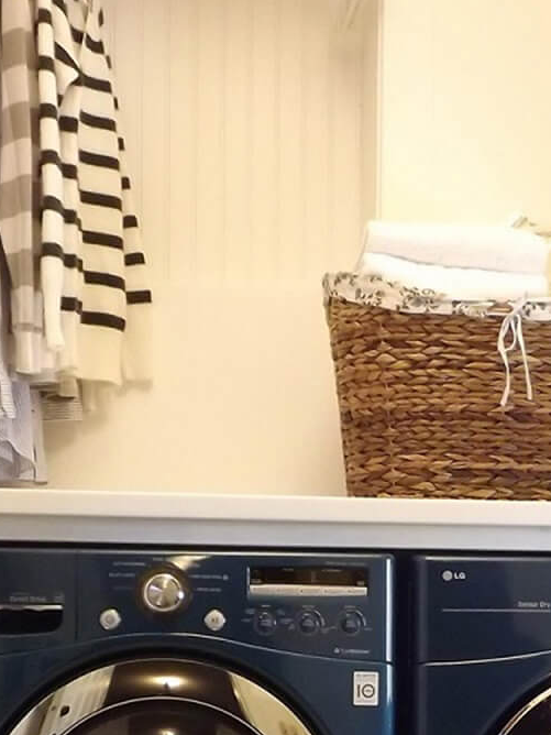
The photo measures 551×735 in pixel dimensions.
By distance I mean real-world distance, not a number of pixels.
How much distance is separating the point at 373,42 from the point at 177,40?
37 cm

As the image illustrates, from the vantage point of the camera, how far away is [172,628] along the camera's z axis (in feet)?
7.26

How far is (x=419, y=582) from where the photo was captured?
226cm

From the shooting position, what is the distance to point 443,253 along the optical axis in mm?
2464

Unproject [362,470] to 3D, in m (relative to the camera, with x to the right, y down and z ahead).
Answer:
(0.13, 0.15, 2.52)

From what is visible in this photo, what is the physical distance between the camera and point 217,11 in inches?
120

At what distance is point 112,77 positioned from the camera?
2.99 meters

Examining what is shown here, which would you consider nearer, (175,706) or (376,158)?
(175,706)

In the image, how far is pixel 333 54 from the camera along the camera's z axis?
10.1 ft

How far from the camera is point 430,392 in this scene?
2440mm

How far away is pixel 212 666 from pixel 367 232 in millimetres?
681

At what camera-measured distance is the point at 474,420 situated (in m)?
2.43

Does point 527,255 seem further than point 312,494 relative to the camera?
No

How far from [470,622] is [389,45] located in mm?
985

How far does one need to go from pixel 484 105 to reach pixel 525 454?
64 centimetres

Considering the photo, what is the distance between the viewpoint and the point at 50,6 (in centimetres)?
274

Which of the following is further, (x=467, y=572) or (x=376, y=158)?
(x=376, y=158)

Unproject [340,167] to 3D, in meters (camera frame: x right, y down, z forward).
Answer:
(0.12, -0.35, 3.05)

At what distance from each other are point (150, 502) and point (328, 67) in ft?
3.71

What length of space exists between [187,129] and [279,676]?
45.7 inches

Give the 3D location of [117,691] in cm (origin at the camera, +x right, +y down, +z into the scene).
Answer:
(-20, 41, 218)
